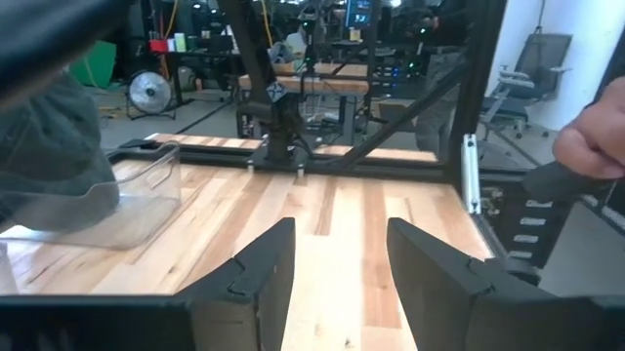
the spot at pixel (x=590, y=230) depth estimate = 6.8 ft
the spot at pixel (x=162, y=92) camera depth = 13.2 ft
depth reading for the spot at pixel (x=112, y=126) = 12.0 ft
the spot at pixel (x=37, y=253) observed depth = 1.4 ft
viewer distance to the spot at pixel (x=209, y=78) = 15.3 ft
